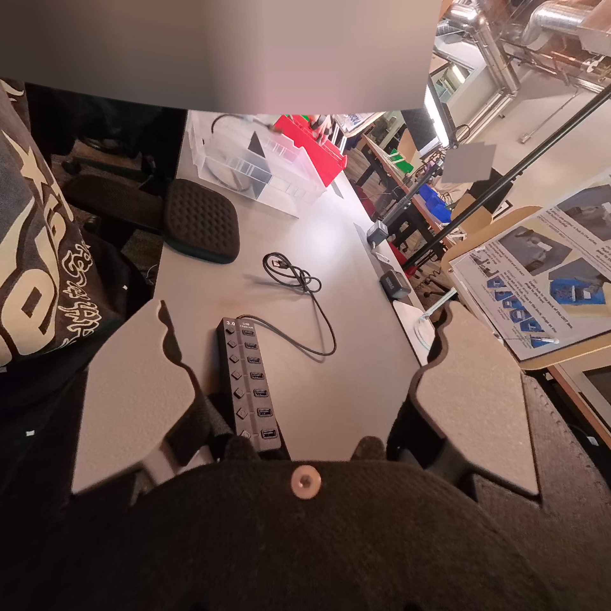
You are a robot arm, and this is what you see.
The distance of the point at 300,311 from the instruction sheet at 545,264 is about 51.5 centimeters.
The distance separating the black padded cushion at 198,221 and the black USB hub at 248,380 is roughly 28.2 centimeters.
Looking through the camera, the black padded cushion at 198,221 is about 42.2 centimeters away.
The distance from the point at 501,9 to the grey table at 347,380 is 623.6 centimeters.
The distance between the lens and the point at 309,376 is 39.4 centimeters.
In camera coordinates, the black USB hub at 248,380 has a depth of 28.9 centimeters.
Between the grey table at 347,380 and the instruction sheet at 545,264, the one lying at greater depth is the instruction sheet.
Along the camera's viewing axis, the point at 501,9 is 375.9 centimeters out.
